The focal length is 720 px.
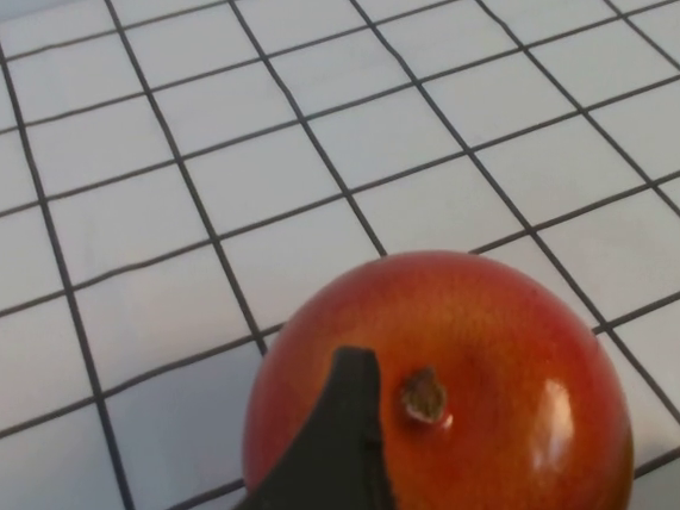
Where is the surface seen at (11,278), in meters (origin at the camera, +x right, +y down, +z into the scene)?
(-0.107, 0.008, 0.233)

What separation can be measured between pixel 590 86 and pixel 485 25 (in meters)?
0.052

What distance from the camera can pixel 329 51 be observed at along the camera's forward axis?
0.950ft

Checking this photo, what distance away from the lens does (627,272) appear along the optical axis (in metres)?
0.226

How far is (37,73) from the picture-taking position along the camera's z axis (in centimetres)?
28.8

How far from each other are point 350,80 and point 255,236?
0.080 metres

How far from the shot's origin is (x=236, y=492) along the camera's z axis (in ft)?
0.629

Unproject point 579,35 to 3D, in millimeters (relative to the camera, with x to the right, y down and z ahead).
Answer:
(96, -88, 293)

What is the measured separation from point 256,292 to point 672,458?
12.7 centimetres

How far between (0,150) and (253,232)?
3.99 inches

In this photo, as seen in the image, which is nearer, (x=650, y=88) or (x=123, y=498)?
(x=123, y=498)

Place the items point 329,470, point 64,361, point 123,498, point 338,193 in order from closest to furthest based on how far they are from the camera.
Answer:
point 329,470 < point 123,498 < point 64,361 < point 338,193

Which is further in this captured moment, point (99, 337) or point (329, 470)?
point (99, 337)

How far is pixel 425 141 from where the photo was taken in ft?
0.858

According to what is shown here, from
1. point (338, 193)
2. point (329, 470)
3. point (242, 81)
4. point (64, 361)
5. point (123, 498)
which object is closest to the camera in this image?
point (329, 470)

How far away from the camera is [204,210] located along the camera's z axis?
0.816 feet

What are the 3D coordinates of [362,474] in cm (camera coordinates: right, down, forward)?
(0.3, 2.5, 8.1)

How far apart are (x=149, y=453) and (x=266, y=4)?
199mm

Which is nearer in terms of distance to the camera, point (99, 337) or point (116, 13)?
point (99, 337)

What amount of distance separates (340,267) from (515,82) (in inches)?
4.27

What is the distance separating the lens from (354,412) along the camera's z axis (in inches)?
3.71

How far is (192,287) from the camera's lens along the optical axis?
0.757 feet

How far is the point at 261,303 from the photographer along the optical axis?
227mm
